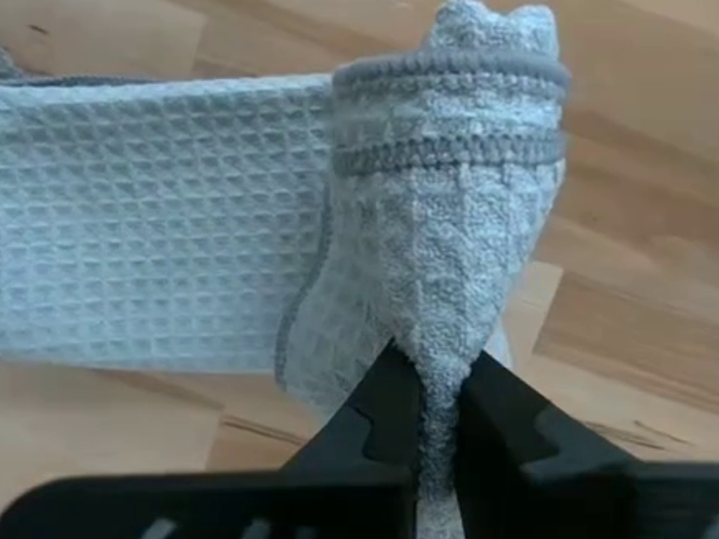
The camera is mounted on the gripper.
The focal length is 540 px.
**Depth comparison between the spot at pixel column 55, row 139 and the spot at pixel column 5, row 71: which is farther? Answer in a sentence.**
The spot at pixel column 5, row 71 is farther.

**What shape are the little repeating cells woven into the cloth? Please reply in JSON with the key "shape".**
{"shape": "square"}

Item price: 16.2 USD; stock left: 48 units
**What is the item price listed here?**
The item price is 16.2 USD.

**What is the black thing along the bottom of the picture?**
A robot or hand-held gripper

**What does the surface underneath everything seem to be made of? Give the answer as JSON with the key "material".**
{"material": "wood"}

